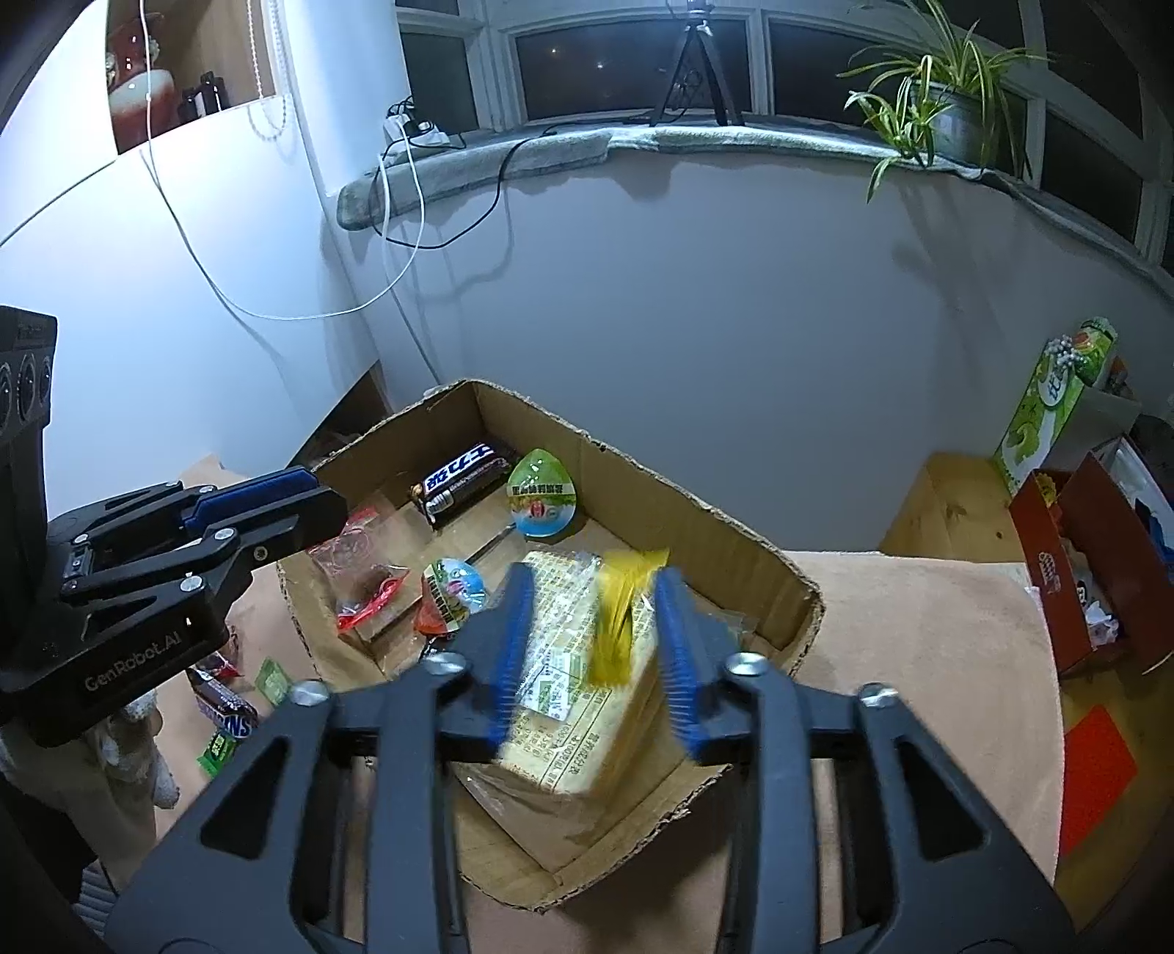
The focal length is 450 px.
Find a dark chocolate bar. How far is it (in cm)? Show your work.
Location: (459, 481)
Endpoints: (420, 511), (502, 455)
Size in the image = √((502 - 420)² + (511 - 455)²) = 99 px
True size ≈ 6.4 cm
Distance from the camera = focal length · true size / size in the image = 450 · 6.4 / 99 = 29.1 cm
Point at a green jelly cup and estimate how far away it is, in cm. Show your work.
Location: (544, 500)
Endpoints: (532, 449), (552, 539)
Size in the image = √((552 - 532)² + (539 - 449)²) = 92 px
True size ≈ 5.5 cm
Distance from the camera = focal length · true size / size in the image = 450 · 5.5 / 92 = 26.9 cm
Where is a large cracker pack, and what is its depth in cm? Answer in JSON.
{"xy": [573, 698], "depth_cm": 16.2}
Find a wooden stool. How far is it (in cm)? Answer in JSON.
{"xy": [947, 500], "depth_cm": 53.0}
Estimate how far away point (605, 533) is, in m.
0.26
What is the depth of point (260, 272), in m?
0.46
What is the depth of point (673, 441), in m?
0.71
